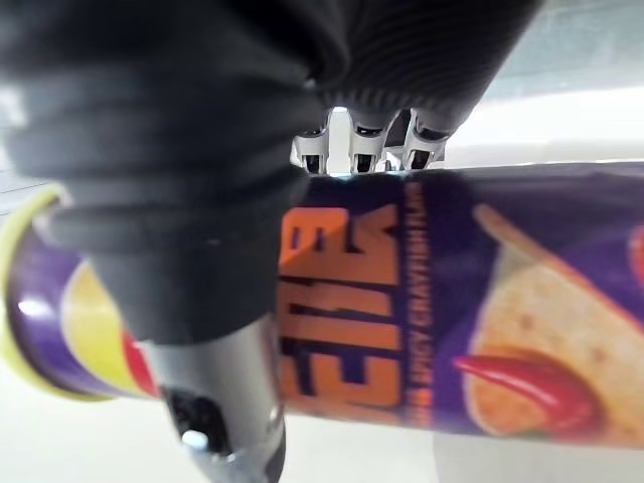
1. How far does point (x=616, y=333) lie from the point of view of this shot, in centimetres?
Along the camera's viewing axis, point (x=616, y=333) is 6.6 cm out.
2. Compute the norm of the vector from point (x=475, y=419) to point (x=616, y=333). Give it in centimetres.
The real-world distance between point (x=475, y=419) and point (x=616, y=333) is approximately 3.7 cm.
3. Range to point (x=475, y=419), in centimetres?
The estimated depth of point (x=475, y=419) from the camera is 7.7 cm.
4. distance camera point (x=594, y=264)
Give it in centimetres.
In this image, the depth of point (x=594, y=264) is roughly 6.8 cm.
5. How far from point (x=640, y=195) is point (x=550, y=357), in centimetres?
Taking depth into account, point (x=550, y=357) and point (x=640, y=195) are 4.4 cm apart.
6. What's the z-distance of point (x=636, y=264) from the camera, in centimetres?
Point (x=636, y=264) appears at a camera distance of 6.6 cm.
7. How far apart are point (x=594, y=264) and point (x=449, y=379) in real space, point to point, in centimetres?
The distance of point (x=594, y=264) from point (x=449, y=379) is about 4.2 cm.
